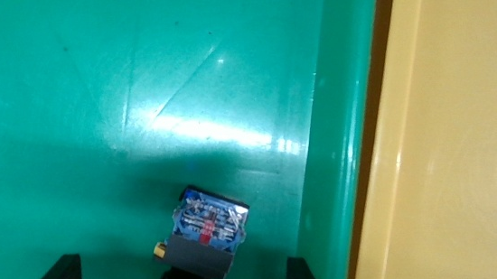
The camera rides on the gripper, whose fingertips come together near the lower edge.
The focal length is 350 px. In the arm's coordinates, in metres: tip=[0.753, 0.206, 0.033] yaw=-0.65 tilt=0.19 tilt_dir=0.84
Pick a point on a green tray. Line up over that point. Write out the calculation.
Green tray: pixel (99, 56)
Going straight down, the gripper lands at: (187, 260)
Gap right in the picture ≈ -0.052 m
Gap up in the picture ≈ 0.111 m
Picture right, in the arm's axes = (cos(yaw), sin(yaw)) = (cos(-0.65), sin(-0.65)) = (0.796, -0.605)
Picture up, in the arm's axes = (-sin(yaw), cos(yaw)) = (0.605, 0.796)
Move = gap right × picture right + gap up × picture up = -0.052 × (0.796, -0.605) + 0.111 × (0.605, 0.796) = (0.026, 0.120) m
Target = tip + move = (0.753, 0.206) + (0.026, 0.120) = (0.779, 0.326) m
Length of the move = √(0.026² + 0.120²) = 0.123 m
Lined up to begin with (within 0.02 m)? 0.123 ≥ 0.02, so no
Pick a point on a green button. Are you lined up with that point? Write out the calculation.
Green button: pixel (206, 232)
Going straight down, the gripper lands at: (187, 260)
Gap right in the picture ≈ 0.009 m
Gap up in the picture ≈ 0.014 m
Picture right, in the arm's axes = (cos(yaw), sin(yaw)) = (cos(-0.65), sin(-0.65)) = (0.796, -0.605)
Picture up, in the arm's axes = (-sin(yaw), cos(yaw)) = (0.605, 0.796)
Move = gap right × picture right + gap up × picture up = 0.009 × (0.796, -0.605) + 0.014 × (0.605, 0.796) = (0.016, 0.006) m
Target = tip + move = (0.753, 0.206) + (0.016, 0.006) = (0.769, 0.212) m
Length of the move = √(0.016² + 0.006²) = 0.017 m
Lined up (within 0.02 m)? 0.017 < 0.02, so yes
